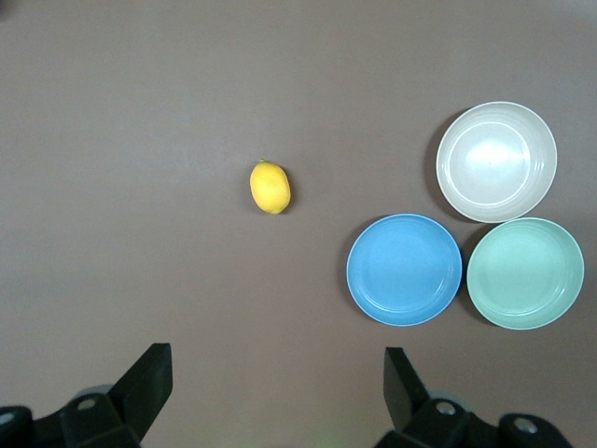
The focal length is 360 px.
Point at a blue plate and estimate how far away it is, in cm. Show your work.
Position in the image: (405, 260)
Endpoints: (347, 269), (462, 269)
Size in the image = 462 − 347 = 115 px
Actual size ≈ 19.5 cm
Distance = focal length × actual size / size in the image = 360 × 19.5 / 115 = 61.0 cm
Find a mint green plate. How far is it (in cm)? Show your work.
Position in the image: (525, 273)
Endpoints: (525, 218), (525, 329)
Size in the image = 329 − 218 = 111 px
Actual size ≈ 19.4 cm
Distance = focal length × actual size / size in the image = 360 × 19.4 / 111 = 62.9 cm
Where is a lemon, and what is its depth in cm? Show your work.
Position in the image: (270, 187)
Endpoints: (263, 159), (276, 213)
Size in the image = √((276 − 263)² + (213 − 159)²) = 56 px
Actual size ≈ 9.2 cm
Distance = focal length × actual size / size in the image = 360 × 9.2 / 56 = 59.1 cm
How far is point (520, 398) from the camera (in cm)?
66.5
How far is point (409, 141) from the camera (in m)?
0.62
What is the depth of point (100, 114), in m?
0.63
